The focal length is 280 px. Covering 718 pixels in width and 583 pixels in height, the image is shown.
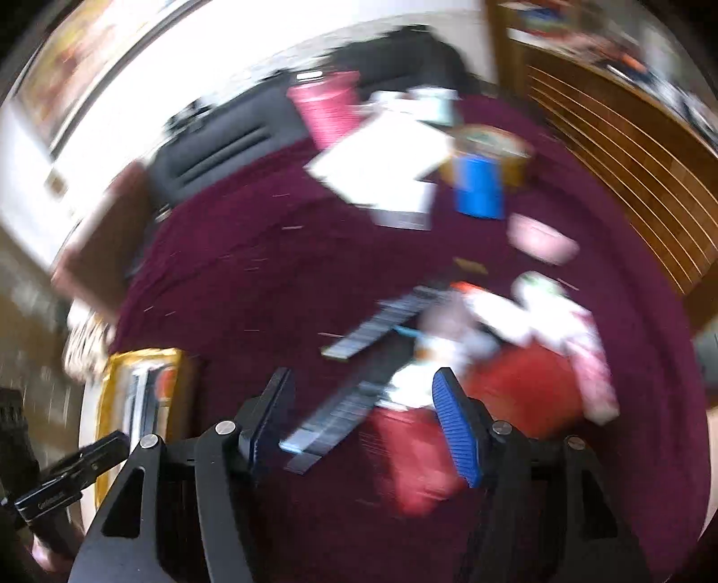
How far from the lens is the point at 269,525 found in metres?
0.18

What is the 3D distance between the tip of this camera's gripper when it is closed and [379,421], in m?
0.09

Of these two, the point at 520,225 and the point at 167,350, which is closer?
the point at 520,225

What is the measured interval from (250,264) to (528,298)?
12.84 inches

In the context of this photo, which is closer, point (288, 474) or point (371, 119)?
point (288, 474)

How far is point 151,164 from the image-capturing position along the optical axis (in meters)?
1.06

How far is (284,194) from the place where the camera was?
1.364 ft

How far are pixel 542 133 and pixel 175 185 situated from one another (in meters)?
1.57

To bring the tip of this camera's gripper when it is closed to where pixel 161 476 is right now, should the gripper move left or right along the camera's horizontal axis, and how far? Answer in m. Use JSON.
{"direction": "left", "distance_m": 0.056}

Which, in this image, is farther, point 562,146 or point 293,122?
point 293,122

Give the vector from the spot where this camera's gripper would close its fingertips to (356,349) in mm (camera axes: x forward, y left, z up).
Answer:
(115, 3, -4)

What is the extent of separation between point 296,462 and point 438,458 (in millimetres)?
122

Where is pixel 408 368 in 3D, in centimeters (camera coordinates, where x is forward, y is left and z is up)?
(21.2, -3.9, -5.1)

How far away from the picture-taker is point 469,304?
21.4cm

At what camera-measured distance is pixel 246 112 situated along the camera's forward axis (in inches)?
38.76

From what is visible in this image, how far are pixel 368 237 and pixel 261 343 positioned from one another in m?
0.17

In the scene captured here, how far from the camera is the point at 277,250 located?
1.140 ft

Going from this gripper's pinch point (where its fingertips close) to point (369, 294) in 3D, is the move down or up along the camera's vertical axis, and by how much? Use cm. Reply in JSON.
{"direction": "up", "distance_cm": 4.6}

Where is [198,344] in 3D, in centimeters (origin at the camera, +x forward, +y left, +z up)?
(31.2, 20.6, -5.2)

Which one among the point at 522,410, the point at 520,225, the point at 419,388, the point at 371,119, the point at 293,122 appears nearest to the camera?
the point at 522,410

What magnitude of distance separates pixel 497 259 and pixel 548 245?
0.178 feet

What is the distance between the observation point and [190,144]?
1027 millimetres

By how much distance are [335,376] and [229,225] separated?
1.106ft

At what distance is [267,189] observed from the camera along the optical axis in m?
0.45

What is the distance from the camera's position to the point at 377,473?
0.613ft

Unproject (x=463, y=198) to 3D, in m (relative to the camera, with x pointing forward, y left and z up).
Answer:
(0.272, -0.115, 0.115)

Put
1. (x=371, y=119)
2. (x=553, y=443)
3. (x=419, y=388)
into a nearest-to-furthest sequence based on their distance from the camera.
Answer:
(x=553, y=443)
(x=419, y=388)
(x=371, y=119)
